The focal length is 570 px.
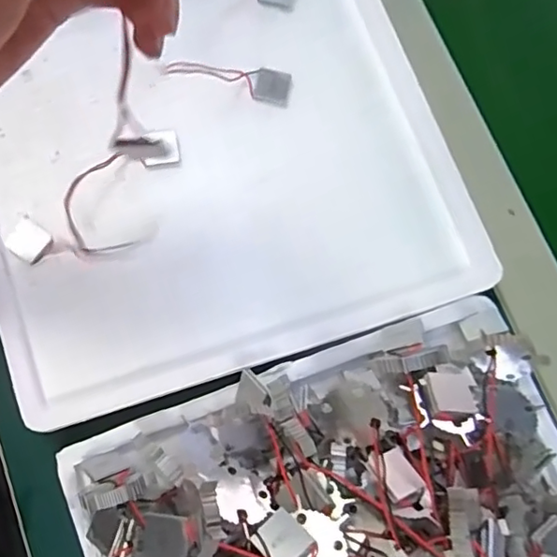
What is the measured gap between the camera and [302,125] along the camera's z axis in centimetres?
35.9

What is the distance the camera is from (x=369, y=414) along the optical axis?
283mm

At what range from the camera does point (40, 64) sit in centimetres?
33.3

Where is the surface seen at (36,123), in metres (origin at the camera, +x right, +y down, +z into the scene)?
(-0.148, -0.094, 0.323)

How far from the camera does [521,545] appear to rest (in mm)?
268

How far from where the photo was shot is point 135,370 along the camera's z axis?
0.302 m

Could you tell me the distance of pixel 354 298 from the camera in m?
0.337

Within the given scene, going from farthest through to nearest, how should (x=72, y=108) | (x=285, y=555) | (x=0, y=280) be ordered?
(x=72, y=108)
(x=0, y=280)
(x=285, y=555)

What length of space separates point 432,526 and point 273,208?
18.7 cm

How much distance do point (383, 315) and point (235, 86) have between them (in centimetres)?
16.0

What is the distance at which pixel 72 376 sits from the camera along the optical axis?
29.3 centimetres

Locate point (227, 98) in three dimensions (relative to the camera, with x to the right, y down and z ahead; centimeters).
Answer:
(-3.3, -10.7, 34.3)

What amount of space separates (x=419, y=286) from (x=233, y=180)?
122mm

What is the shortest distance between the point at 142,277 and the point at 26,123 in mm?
119

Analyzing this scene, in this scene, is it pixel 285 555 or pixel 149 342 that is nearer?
pixel 285 555

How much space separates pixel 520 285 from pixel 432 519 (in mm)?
160

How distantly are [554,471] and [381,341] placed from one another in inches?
3.92

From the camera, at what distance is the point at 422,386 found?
11.85 inches

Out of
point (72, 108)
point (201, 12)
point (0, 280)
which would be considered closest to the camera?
point (0, 280)

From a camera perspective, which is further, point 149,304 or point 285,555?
point 149,304

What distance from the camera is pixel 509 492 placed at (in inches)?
11.30

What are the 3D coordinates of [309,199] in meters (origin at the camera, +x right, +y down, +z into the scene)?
(0.015, -0.047, 0.354)
